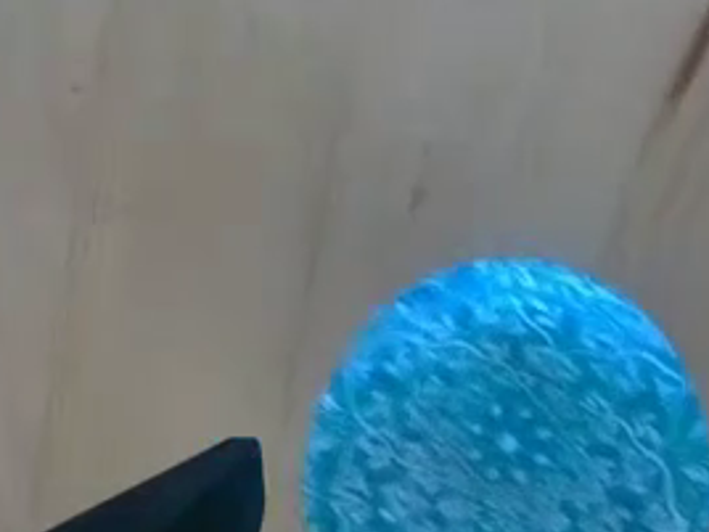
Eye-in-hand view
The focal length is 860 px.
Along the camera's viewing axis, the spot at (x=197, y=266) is 15.8 cm out.
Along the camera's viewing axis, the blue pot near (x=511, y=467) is 11.0 cm out.
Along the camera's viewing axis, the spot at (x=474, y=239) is 14.7 cm out.
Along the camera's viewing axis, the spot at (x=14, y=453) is 17.5 cm out.
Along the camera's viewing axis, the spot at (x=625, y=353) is 10.7 cm out.
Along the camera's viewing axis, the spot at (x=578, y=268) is 14.5 cm out.
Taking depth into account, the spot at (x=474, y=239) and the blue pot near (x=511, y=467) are 4.9 cm apart.
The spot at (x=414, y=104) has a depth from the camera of 14.4 cm.
